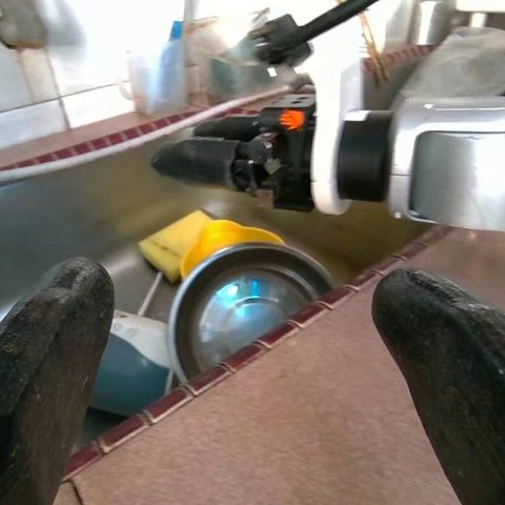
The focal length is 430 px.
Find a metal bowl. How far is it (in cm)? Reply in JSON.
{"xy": [245, 289], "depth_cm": 36.3}
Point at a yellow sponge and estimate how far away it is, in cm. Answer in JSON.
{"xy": [167, 244], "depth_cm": 49.6}
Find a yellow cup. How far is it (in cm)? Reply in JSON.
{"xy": [222, 234], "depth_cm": 45.5}
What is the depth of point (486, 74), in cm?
59.9
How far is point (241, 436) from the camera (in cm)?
15.2
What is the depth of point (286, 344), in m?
0.19
